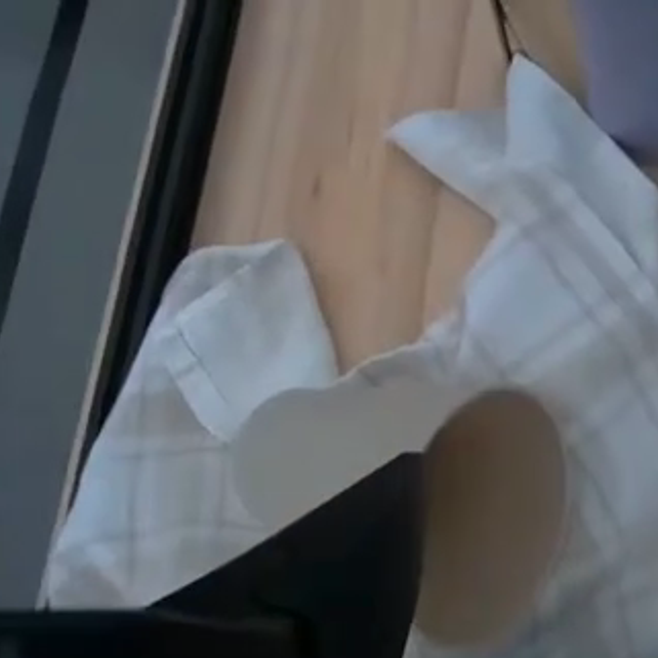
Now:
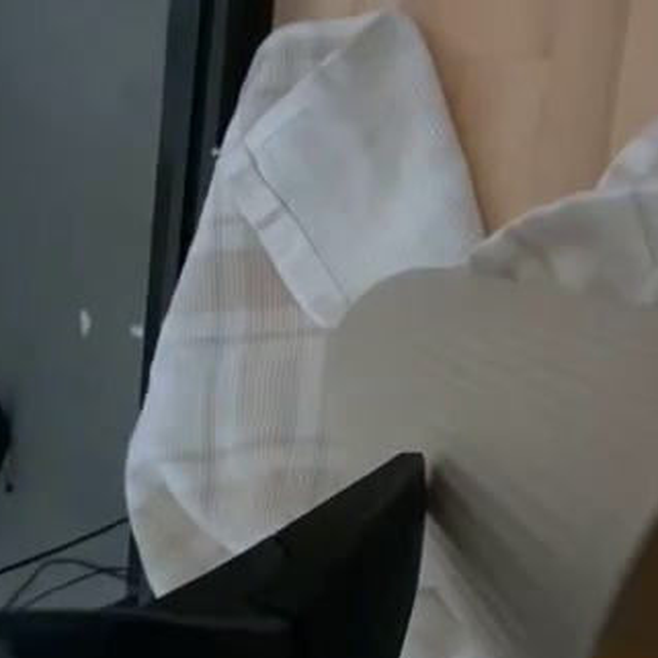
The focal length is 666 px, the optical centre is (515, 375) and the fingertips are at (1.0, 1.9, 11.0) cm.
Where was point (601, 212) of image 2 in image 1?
[416, 355]
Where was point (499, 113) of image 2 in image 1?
[353, 308]
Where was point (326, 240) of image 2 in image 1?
[228, 385]
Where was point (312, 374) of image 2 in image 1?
[211, 476]
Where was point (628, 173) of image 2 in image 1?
[431, 339]
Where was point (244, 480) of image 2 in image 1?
[161, 551]
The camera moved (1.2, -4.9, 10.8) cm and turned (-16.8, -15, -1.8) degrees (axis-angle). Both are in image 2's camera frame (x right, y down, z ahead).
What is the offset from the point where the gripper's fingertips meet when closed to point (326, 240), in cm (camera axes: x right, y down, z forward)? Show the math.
Same point in image 1: (228, 385)
Lens distortion: small
Without the rotation = (228, 385) rotated by (16.8, 15, 1.8) degrees = (414, 184)
Disparity in x = 414 - 326 = 88 px
Pixels from centre = 414 - 515 = -101 px
Depth = (focal length * move right - pixels from centre * move ahead) / disparity = (666 * 1.2 - (-101) * 10.8) / 88 = (799.2 - (-1090.8)) / 88 = 1890 / 88 = 21.5 cm
Right of the camera = (x - centre x) * depth / focal length = (326 - 515) * 21.5 / 666 = -6.1 cm
Down from the camera = (y - centre y) * depth / focal length = (240 - 375) * 21.5 / 666 = -4.4 cm
Offset = (right, down, depth) - fingertips = (-6.1, -4.4, 21.5) - (1.0, 1.9, 11.0) = (-7.1, -6.3, 10.5) cm
Is that point where the fingertips would close? no
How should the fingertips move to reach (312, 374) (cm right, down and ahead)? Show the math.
Same point in image 1: (211, 476)
Lens distortion: small
Without the rotation = (211, 476) rotated by (16.8, 15, 1.8) degrees = (404, 272)
Disparity in y = 272 - 374 = -102 px
Pixels from centre = 272 - 375 = -103 px
Depth = (focal length * move down - pixels from centre * move ahead) / disparity = (666 * (-4.9) - (-103) * 10.8) / (-102) = (-3263.4 - (-1112.4)) / (-102) = -2151 / (-102) = 21.1 cm
Right of the camera = (x - centre x) * depth / focal length = (312 - 515) * 21.1 / 666 = -6.4 cm
Down from the camera = (y - centre y) * depth / focal length = (374 - 375) * 21.1 / 666 = 0.0 cm
Offset = (right, down, depth) - fingertips = (-6.4, 0.0, 21.1) - (1.0, 1.9, 11.0) = (-7.4, -1.9, 10.1) cm
Is that point where the fingertips would close? no
